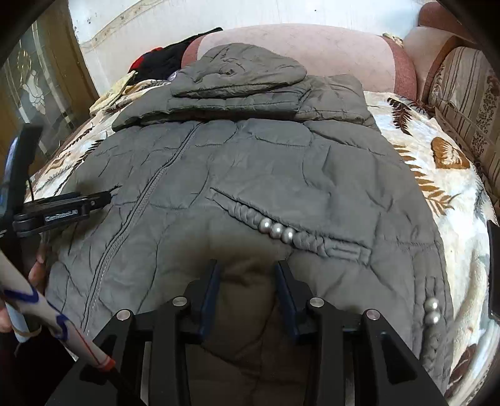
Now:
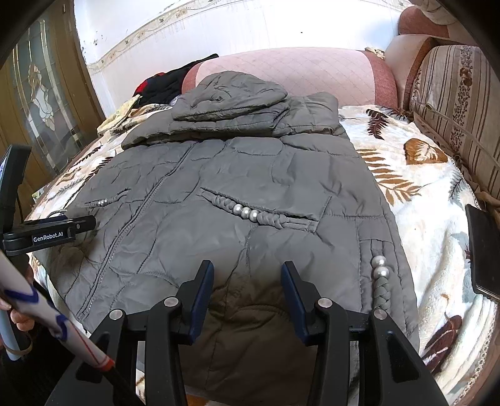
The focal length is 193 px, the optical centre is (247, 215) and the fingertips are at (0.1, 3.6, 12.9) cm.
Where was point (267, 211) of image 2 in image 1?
[307, 231]
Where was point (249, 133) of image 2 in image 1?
[267, 115]
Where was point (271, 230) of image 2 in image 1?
[314, 259]
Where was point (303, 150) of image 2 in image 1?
[340, 144]
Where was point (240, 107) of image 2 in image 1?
[257, 83]
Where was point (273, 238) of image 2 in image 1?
[321, 274]
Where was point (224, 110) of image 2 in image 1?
[237, 86]
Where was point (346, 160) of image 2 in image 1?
[391, 163]
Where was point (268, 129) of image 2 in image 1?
[291, 112]
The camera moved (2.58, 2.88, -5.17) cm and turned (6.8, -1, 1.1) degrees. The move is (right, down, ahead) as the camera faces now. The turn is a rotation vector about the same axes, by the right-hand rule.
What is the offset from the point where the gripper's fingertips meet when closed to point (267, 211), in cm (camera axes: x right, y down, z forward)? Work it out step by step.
In image 1: (307, 231)
Lens distortion: small
With the camera's turn undone = (307, 231) rotated by (-6.8, 1, -1.1) degrees = (312, 253)
Disparity in x = 312 - 267 = 45 px
Pixels from centre = 312 - 247 = 65 px
Depth = (focal length · move right - pixels from centre · move ahead) / disparity = (193 · 2.58 - 65 · (-5.17)) / 45 = (497.94 - (-336.05)) / 45 = 833.99 / 45 = 18.5 cm
Right of the camera = (x - centre x) · depth / focal length = (267 - 247) · 18.5 / 193 = 1.9 cm
Down from the camera = (y - centre y) · depth / focal length = (211 - 215) · 18.5 / 193 = -0.4 cm
Offset = (right, down, depth) - fingertips = (1.9, -0.4, 18.5) - (0.1, 3.6, 12.9) = (1.8, -4.0, 5.6) cm
Between the fingers? no
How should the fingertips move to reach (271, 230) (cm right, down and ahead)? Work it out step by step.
In image 1: (314, 259)
Lens distortion: small
With the camera's turn undone = (314, 259) rotated by (-6.8, 1, -1.1) degrees = (321, 283)
Disparity in y = 283 - 230 = 53 px
Pixels from centre = 283 - 215 = 68 px
Depth = (focal length · move down - pixels from centre · move ahead) / disparity = (193 · 2.88 - 68 · (-5.17)) / 53 = (555.84 - (-351.56)) / 53 = 907.4 / 53 = 17.1 cm
Right of the camera = (x - centre x) · depth / focal length = (271 - 247) · 17.1 / 193 = 2.1 cm
Down from the camera = (y - centre y) · depth / focal length = (230 - 215) · 17.1 / 193 = 1.3 cm
Offset = (right, down, depth) - fingertips = (2.1, 1.3, 17.1) - (0.1, 3.6, 12.9) = (2.0, -2.3, 4.2) cm
Between the fingers? no
